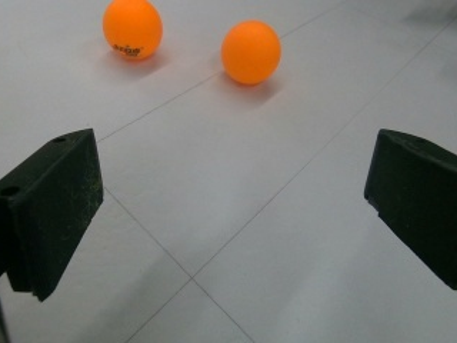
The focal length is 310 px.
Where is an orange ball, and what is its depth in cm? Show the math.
Location: (133, 27)
Endpoints: (103, 30), (162, 30)
Size in the image = 162 − 103 = 59 px
Actual size ≈ 3.8 cm
Depth = focal length × actual size ÷ size in the image = 310 × 3.8 ÷ 59 = 20.0 cm
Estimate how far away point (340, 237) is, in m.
0.154
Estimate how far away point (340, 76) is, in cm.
24.1
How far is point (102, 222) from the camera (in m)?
0.144
